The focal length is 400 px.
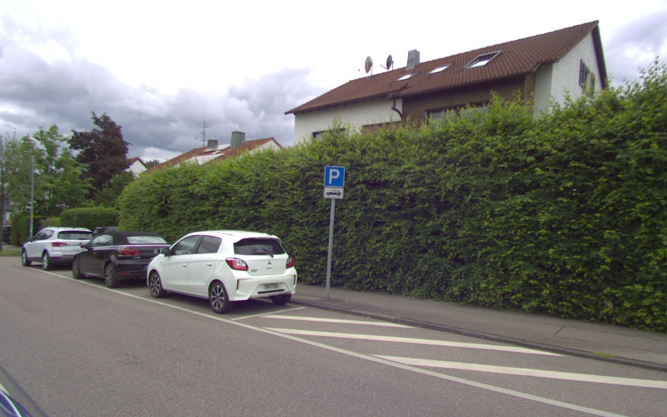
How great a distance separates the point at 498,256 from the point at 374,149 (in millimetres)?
4204

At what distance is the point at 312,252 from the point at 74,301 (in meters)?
5.44

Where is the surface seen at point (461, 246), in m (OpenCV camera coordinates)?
(2.61, 0.76, 8.13)

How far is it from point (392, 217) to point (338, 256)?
1.87 meters

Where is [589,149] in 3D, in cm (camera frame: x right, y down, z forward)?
(445, -100, 695)

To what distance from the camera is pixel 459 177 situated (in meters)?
8.37

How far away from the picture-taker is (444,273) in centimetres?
841

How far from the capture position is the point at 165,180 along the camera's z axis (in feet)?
56.2

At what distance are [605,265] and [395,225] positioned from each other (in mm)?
4066

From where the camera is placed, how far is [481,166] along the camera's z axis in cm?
821

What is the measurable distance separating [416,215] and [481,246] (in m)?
1.66

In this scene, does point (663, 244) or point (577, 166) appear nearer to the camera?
point (663, 244)

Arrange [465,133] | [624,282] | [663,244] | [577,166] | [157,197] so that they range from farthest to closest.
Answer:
[157,197]
[465,133]
[577,166]
[624,282]
[663,244]

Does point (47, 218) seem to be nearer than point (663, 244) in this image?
No

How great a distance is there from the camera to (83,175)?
136ft

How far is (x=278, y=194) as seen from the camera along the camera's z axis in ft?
38.5

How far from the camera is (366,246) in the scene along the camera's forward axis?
963 cm

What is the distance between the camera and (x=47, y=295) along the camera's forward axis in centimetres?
939

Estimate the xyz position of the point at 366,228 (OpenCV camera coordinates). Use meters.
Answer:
(0.79, 0.47, 9.62)

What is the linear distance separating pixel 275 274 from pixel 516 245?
4534mm

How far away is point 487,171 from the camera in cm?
799

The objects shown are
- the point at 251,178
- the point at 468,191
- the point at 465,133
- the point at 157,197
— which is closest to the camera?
the point at 468,191
